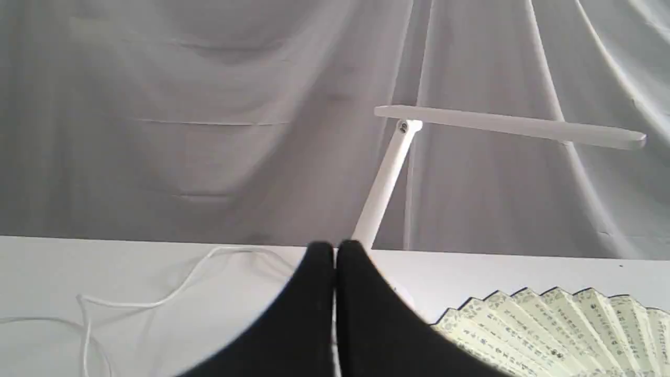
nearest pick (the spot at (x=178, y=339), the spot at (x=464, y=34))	The spot at (x=178, y=339).
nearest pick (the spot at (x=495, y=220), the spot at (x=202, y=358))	The spot at (x=202, y=358).
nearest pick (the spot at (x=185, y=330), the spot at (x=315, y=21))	The spot at (x=185, y=330).
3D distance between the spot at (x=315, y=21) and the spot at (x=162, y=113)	0.60m.
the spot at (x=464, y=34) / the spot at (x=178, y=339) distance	1.28m.
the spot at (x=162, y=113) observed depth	1.60m.
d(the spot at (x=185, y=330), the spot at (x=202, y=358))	0.06m.
